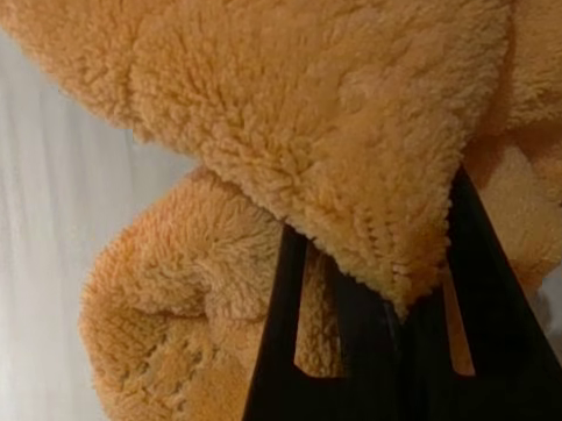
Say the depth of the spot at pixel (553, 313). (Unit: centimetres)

24.9 cm.

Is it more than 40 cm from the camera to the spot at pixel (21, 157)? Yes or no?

No.

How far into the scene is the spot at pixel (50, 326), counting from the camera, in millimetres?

237 mm.

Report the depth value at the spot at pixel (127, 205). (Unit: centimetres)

24.8 cm.

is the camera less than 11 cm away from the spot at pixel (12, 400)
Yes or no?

No.

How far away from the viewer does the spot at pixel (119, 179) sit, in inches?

9.8 in.

